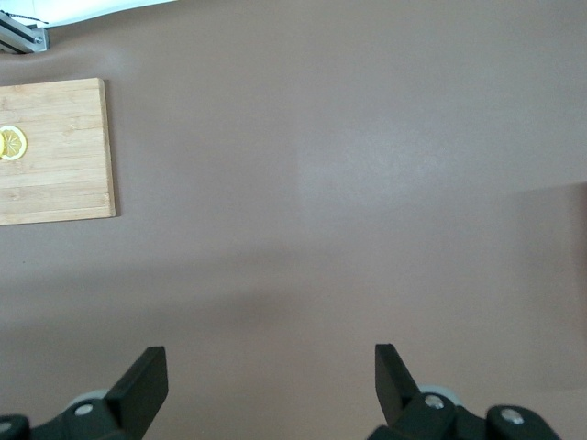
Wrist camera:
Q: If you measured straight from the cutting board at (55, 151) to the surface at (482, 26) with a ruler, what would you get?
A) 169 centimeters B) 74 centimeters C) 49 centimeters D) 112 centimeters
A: B)
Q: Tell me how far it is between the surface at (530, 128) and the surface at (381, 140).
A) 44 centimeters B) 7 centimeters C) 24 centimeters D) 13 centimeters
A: C)
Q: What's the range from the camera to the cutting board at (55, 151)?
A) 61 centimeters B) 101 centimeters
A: A)
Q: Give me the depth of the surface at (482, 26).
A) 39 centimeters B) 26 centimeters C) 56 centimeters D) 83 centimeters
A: C)
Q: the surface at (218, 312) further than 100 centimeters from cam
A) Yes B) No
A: B)
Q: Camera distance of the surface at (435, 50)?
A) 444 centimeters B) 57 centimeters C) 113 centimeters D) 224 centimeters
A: B)
